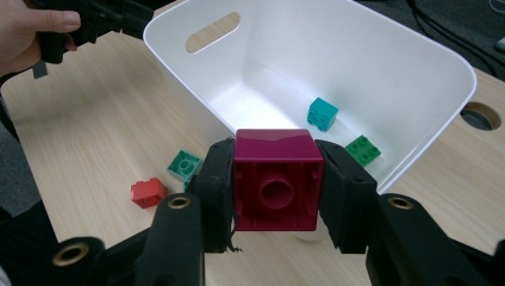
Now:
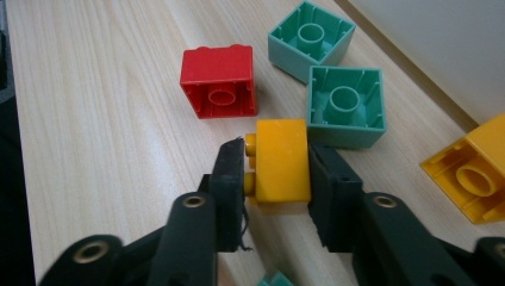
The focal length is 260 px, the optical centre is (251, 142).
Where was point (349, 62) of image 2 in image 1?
hidden
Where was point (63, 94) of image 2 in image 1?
[74, 209]
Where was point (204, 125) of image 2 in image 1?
[145, 212]
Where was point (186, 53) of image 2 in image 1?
[132, 186]
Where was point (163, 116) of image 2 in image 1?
[126, 211]
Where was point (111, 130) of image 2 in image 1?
[102, 223]
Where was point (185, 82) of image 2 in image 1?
[133, 200]
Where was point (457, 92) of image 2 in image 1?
hidden
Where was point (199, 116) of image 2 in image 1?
[142, 208]
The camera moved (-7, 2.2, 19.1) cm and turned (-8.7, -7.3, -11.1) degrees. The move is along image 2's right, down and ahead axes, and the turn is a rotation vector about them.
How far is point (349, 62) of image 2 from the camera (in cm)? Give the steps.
Match in image 1: hidden, so can't triangulate
Estimated depth ≈ 14.5 cm
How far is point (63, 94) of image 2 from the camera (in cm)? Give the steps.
Match in image 1: (74, 209)
Lens distortion: small
With the camera's turn undone = (74, 209) rotated by (8.7, 7.3, 11.1) degrees = (116, 136)
Shift in x = 116 - 63 = 53 px
Pixels from centre = 116 - 251 = -135 px
Depth = (focal length * move right - pixels from centre * move ahead) / shift = (260 * (-7) - (-135) * 19.1) / 53 = (-1820 - (-2578.5)) / 53 = 758.5 / 53 = 14.3 cm
